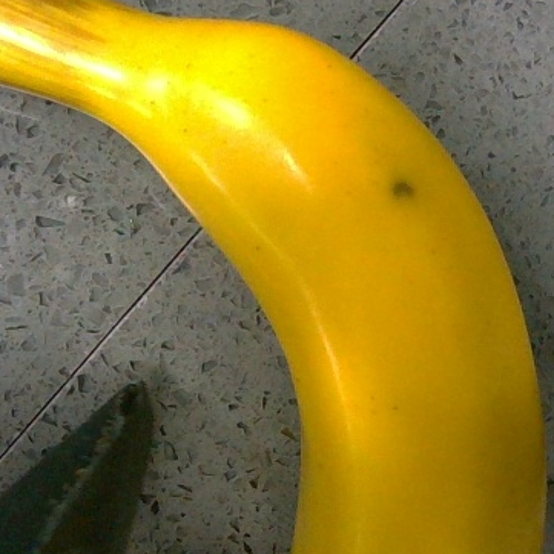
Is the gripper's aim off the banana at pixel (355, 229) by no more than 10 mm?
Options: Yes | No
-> No
